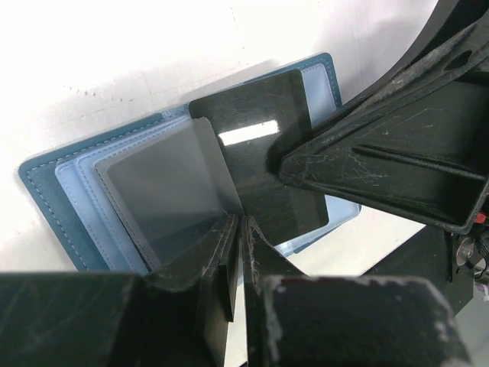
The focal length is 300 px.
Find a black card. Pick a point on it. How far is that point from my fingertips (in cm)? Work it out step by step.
Where the fingertips would meet: at (238, 219), depth ≈ 15.0 cm
Black card: at (258, 118), depth ≈ 13.9 cm
Ahead = object depth - fingertip depth = 13.9 - 15.0 = -1.1 cm
Right of the fingertips ≈ 1.0 cm
Down from the fingertips ≈ -4.8 cm
Straight-line distance = sqrt(ahead^2 + right^2 + down^2) = sqrt((-1.1)^2 + 1.0^2 + (-4.8)^2) = 5.0 cm
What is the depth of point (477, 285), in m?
0.330
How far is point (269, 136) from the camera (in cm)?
14.4
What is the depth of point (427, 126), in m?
0.122
